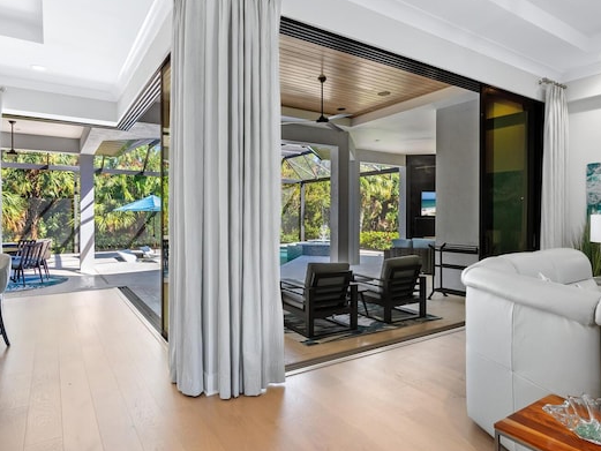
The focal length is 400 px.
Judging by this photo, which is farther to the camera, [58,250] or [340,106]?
[58,250]

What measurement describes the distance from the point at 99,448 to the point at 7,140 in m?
9.13

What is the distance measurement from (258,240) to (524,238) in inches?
157

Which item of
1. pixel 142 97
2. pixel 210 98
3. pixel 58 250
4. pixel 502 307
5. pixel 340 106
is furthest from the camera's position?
pixel 58 250

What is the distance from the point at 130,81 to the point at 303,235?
766 cm

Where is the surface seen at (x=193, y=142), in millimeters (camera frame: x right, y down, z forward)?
(-717, -557, 2684)

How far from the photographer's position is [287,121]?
588 cm

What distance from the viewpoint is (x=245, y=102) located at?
9.05 ft

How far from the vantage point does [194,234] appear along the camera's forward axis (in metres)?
2.69

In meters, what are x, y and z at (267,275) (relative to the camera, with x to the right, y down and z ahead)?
(-0.23, 0.34, 2.82)

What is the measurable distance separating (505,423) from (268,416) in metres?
1.44

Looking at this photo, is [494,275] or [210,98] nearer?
[494,275]

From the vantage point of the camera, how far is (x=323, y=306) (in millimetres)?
4187

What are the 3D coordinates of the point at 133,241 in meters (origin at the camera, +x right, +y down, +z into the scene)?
(-4.69, 0.44, 11.34)

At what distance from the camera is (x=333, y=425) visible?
2368mm

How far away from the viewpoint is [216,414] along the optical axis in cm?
248

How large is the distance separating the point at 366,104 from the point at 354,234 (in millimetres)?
3677

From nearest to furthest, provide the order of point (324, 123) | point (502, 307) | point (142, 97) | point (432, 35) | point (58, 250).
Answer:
point (502, 307) < point (432, 35) < point (142, 97) < point (324, 123) < point (58, 250)

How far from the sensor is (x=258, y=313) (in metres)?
2.78

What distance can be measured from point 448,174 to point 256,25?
4773 millimetres

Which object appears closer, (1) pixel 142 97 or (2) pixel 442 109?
(1) pixel 142 97

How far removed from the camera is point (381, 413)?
2503mm

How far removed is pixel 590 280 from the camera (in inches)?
137
